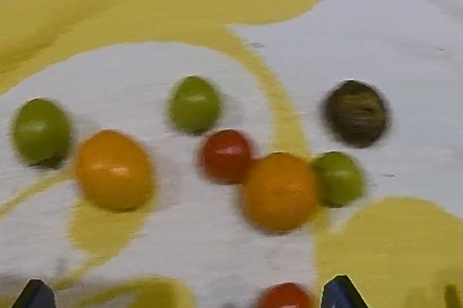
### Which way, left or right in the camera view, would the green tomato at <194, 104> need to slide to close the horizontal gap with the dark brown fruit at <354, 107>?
right

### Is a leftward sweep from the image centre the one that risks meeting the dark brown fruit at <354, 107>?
no

